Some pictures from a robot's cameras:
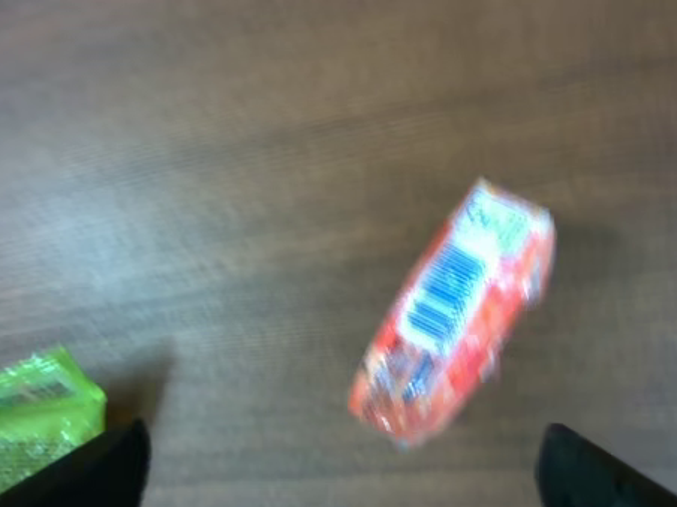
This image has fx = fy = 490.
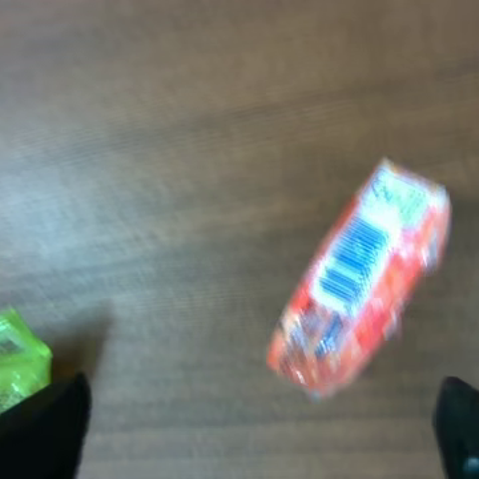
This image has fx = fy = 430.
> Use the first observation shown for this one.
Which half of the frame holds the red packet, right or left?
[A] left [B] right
B
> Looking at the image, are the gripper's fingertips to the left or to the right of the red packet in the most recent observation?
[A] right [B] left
B
